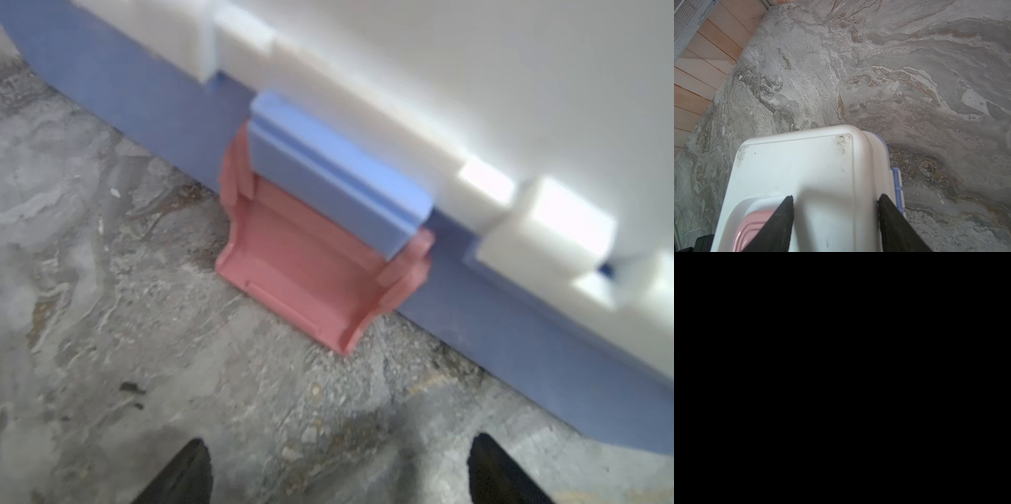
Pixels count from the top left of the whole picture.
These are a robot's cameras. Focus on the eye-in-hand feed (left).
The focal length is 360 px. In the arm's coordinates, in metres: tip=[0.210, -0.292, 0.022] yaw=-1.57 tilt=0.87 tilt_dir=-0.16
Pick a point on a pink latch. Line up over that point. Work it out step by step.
Pink latch: at (307, 267)
Spot straight below the gripper: (327, 453)
Offset right in the image ≈ -0.011 m
Offset up in the image ≈ 0.045 m
Image right, in the arm's axes = (cos(yaw), sin(yaw)) = (cos(-1.57), sin(-1.57)) = (0.001, -1.000)
Image up, in the arm's axes = (-sin(yaw), cos(yaw)) = (1.000, 0.001)
Move = offset right · image right + offset up · image up = -0.011 · (0.001, -1.000) + 0.045 · (1.000, 0.001) = (0.045, 0.011) m
New position = tip + move = (0.210, -0.292) + (0.045, 0.011) = (0.255, -0.281) m
Distance to move = √(0.045² + 0.011²) = 0.046 m
Lined up before the move (within 0.02 m)? 0.046 ≥ 0.02, so no
